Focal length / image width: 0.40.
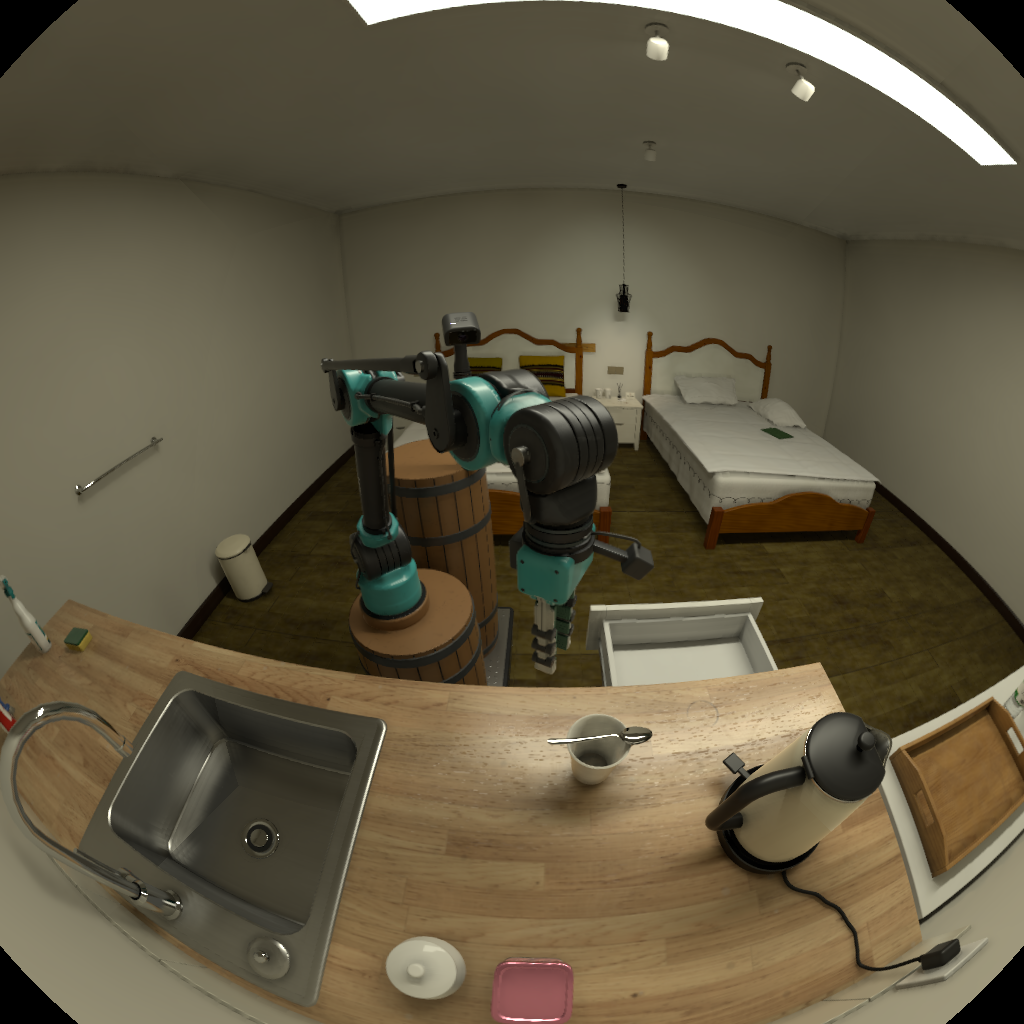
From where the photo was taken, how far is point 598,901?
33.4 cm

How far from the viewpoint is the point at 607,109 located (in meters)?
1.385

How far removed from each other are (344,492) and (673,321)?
3663mm

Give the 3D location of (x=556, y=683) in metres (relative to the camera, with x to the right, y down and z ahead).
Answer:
(0.198, 0.762, 1.680)

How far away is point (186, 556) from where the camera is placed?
73.34 inches

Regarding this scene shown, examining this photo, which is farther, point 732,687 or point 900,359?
point 900,359

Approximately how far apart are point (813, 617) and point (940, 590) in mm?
1466

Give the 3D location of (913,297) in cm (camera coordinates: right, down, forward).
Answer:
(384.4, -205.4, 208.1)

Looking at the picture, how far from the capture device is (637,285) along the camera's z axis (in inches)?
137.93

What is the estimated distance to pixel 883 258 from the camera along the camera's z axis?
7.579 feet

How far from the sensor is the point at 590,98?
1277 millimetres

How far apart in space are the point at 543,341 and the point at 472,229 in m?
1.388

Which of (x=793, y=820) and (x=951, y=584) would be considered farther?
(x=951, y=584)

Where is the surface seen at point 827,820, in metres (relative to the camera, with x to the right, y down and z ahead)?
(0.344, 0.336, 0.250)

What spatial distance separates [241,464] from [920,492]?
578.0cm

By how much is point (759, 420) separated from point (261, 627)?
4.288 m

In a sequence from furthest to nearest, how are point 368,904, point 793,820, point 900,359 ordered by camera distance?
point 900,359 → point 368,904 → point 793,820

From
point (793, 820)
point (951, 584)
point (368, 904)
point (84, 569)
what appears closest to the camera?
point (793, 820)

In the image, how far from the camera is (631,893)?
33.8 centimetres

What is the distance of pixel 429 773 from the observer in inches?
20.35

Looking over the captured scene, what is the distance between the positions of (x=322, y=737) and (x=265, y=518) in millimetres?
2636

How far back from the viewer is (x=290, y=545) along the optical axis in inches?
106.33
